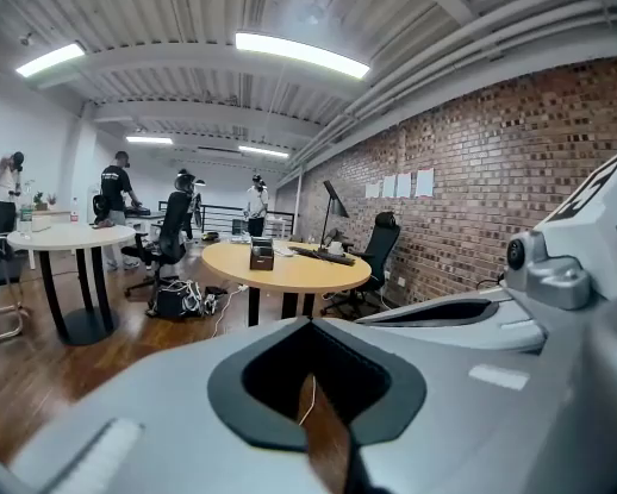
hey which is further back, the surface at <419, 144> or the round yellow table at <285, 270> the surface at <419, 144>
The brown compartment box at <261, 256> — depth? Measure in cm. Roughly is fine. Say it as you would aloud. seventy-seven centimetres
closest to cam between the surface at <324, 104> and the surface at <168, 224>? the surface at <168, 224>
Next: the surface at <348, 88> or the surface at <145, 237>, which is closer to the camera? the surface at <145, 237>
How much distance separates the camera from the surface at <367, 70>? Measure in cm. Roughly is fine. Say it as you would aloud. one hundred eighteen centimetres
What's the depth to the surface at <404, 195>? Measure in cm. Roughly is fine. Say it as you would aloud. two hundred centimetres
How far is the surface at <324, 104> from the brown compartment box at <261, 256>? Measure in cm. Roughly is fine. Say it as you would aloud. three hundred twenty-six centimetres
